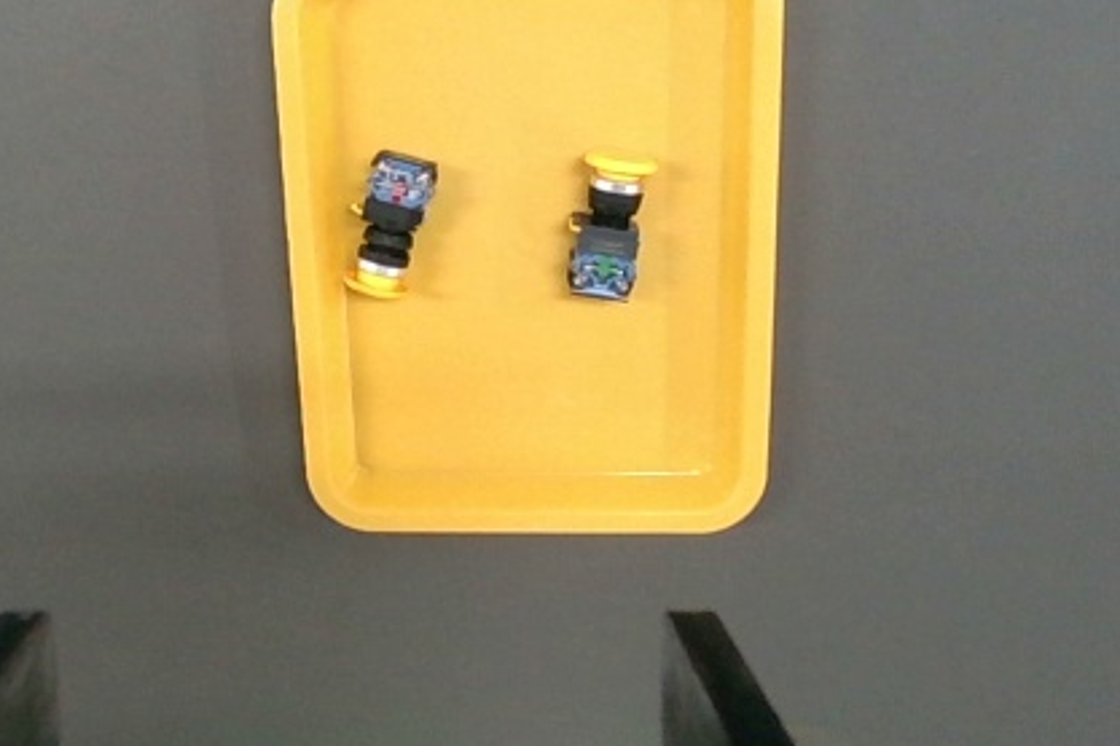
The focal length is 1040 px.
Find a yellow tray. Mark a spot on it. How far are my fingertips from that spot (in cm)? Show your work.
Where the fingertips would meet: pixel (339, 661), depth ≈ 16.4 cm
Yellow tray: pixel (487, 401), depth ≈ 61.7 cm
Forward = object depth - fingertip depth = 61.7 - 16.4 = 45.3 cm
Right of the fingertips ≈ 5.8 cm
Down from the fingertips ≈ 1.0 cm
Straight-line distance = √(forward² + right² + down²) = √(45.3² + 5.8² + 1.0²) = 45.7 cm
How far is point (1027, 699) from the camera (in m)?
0.626
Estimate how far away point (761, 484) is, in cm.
58.5
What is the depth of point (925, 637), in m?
0.624
